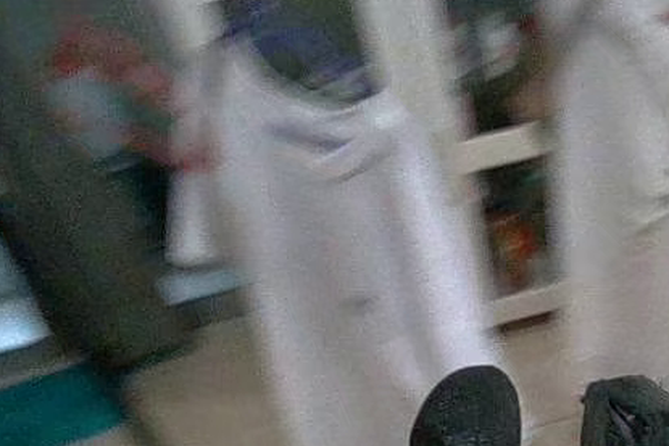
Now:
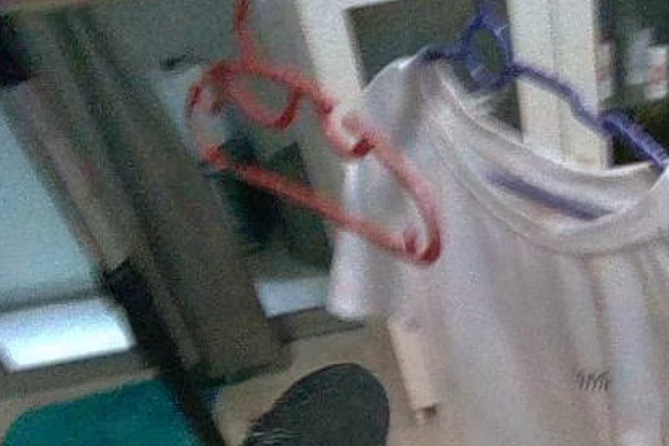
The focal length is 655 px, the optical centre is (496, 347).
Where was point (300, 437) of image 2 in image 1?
on the gripper
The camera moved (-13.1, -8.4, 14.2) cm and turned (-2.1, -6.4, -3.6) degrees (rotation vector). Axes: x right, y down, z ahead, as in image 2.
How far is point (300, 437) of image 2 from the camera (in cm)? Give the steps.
Match in image 1: it moves with the camera, so can't triangulate
Depth by eye ≈ 7.4 cm
